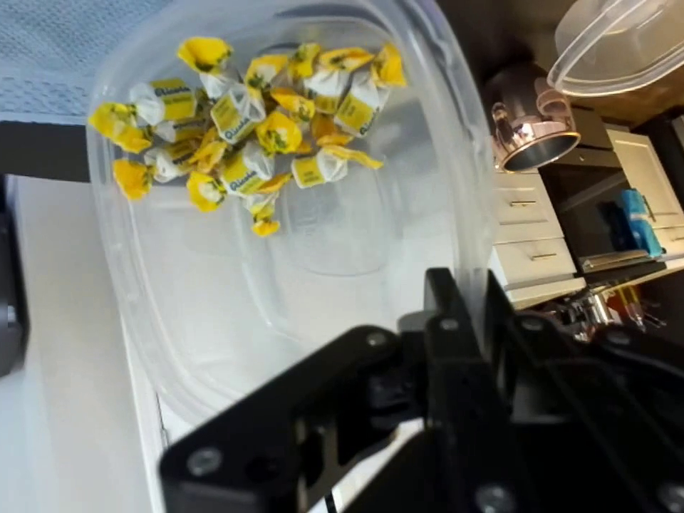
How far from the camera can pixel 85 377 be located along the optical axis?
159.2cm

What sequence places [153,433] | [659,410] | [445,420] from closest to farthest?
[445,420] → [659,410] → [153,433]

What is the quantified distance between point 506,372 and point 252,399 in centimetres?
6.3

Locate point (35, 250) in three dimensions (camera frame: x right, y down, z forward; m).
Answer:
(-0.940, -0.019, 1.667)

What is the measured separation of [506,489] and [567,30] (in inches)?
20.01

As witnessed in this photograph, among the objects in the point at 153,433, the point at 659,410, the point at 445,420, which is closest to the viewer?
the point at 445,420

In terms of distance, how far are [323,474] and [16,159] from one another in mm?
483

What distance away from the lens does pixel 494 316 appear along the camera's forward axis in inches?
5.41

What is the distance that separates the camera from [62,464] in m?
1.53

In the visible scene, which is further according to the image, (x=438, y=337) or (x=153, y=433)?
(x=153, y=433)

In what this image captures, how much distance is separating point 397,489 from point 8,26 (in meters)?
0.38

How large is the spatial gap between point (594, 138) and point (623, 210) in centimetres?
32.3

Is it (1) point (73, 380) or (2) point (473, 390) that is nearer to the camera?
(2) point (473, 390)

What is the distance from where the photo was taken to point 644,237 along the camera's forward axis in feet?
6.55

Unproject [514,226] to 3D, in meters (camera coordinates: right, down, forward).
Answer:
(0.596, -0.105, 1.779)

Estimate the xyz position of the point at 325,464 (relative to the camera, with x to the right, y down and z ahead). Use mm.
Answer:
(-3, 42, 105)

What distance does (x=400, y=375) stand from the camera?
0.12 meters

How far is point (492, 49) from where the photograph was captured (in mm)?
503

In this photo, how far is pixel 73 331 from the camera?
1.62 metres

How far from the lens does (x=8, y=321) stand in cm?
157.9

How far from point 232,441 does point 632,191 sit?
2.33 m

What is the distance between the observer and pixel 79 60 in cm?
38.0

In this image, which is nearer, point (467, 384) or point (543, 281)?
point (467, 384)
